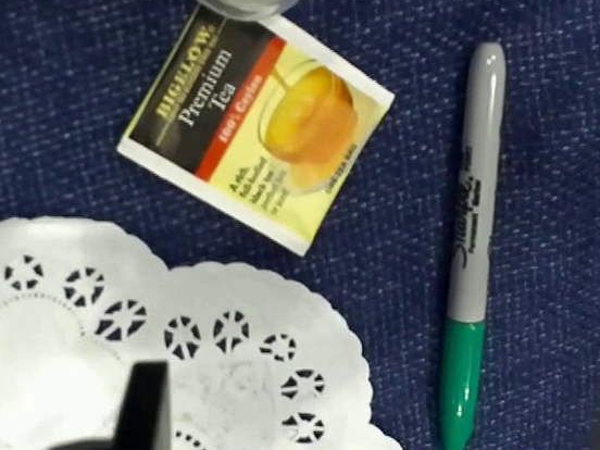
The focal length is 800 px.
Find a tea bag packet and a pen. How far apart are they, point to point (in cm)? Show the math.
Tea bag packet: at (258, 130), depth ≈ 22.9 cm
Pen: at (472, 245), depth ≈ 24.2 cm
Gap across the image ≈ 7.3 cm
Depth gap = 24.2 - 22.9 = 1.3 cm
Total distance = √(gap across the image² + depth gap²) = √(7.3² + 1.3²) = 7.4 cm
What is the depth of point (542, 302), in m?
0.26
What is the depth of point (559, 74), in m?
0.24
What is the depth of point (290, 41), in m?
0.23
